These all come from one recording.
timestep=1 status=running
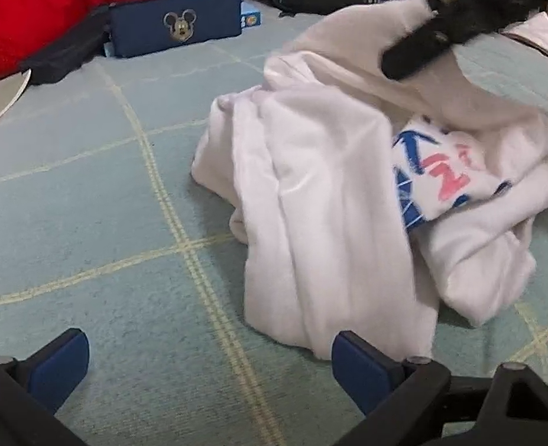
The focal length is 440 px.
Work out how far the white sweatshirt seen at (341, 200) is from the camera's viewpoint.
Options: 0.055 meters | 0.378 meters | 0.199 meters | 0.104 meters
0.199 meters
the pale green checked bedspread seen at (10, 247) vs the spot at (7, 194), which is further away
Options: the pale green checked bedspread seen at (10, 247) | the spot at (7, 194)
the spot at (7, 194)
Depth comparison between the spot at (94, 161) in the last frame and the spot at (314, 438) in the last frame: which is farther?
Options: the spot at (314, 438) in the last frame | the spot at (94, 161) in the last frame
the spot at (94, 161) in the last frame
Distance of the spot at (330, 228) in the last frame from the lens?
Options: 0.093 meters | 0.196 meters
0.196 meters
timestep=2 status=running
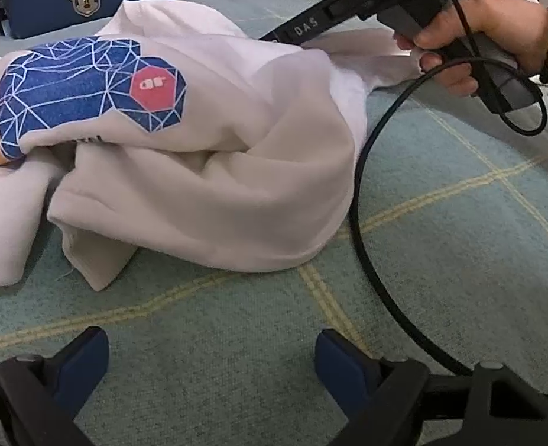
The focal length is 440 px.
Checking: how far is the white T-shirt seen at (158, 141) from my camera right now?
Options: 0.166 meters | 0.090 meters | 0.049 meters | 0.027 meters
0.166 meters
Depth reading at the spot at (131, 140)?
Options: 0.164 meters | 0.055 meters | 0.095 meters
0.164 meters
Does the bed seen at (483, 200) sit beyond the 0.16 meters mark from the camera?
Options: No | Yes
Yes
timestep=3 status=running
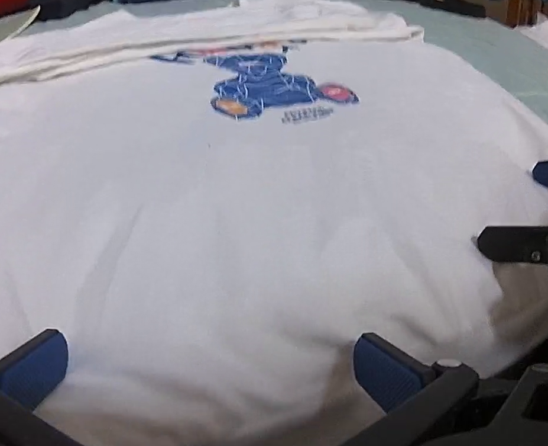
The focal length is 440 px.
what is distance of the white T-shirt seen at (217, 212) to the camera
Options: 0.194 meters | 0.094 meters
0.194 meters
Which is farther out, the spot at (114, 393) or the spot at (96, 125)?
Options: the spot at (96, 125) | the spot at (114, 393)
the spot at (96, 125)
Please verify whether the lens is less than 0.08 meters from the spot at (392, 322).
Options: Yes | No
No
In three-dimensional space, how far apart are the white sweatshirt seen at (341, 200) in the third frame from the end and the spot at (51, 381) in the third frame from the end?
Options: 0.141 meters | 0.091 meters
0.141 meters
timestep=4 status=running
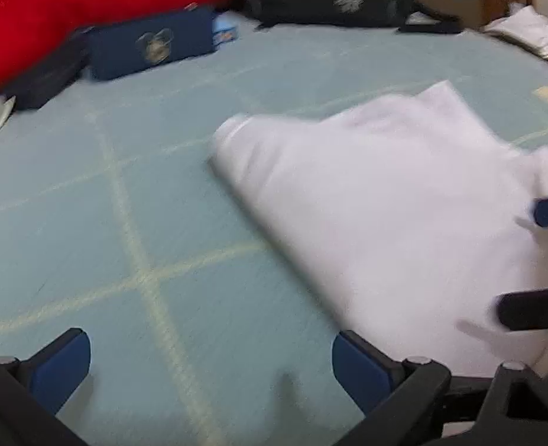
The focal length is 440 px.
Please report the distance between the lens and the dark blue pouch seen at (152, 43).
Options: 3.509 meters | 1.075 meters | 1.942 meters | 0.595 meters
0.595 meters
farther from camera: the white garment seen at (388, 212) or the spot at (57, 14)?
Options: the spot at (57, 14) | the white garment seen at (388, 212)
the spot at (57, 14)
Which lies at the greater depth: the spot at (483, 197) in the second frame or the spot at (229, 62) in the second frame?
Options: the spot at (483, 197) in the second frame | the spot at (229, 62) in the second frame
the spot at (483, 197) in the second frame
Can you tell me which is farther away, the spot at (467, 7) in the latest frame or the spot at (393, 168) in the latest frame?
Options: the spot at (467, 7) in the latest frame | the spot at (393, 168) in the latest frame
the spot at (467, 7) in the latest frame
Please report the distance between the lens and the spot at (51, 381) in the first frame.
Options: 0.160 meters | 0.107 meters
0.107 meters
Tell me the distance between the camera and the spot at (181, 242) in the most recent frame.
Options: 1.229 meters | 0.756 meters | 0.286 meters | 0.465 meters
0.286 meters
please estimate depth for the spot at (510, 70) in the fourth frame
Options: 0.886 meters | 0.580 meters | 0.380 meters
0.580 meters
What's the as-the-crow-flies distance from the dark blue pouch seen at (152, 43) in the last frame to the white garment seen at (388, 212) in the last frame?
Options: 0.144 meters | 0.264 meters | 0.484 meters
0.484 meters
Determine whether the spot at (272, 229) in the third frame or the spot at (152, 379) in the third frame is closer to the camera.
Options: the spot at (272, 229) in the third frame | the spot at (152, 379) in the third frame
the spot at (152, 379) in the third frame
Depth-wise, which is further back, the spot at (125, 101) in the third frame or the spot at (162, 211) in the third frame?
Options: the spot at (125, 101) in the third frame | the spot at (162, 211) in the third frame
the spot at (125, 101) in the third frame
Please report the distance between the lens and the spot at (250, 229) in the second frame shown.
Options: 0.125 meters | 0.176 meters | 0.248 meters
0.176 meters
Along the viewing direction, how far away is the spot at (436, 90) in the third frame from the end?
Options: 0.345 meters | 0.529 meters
0.345 meters
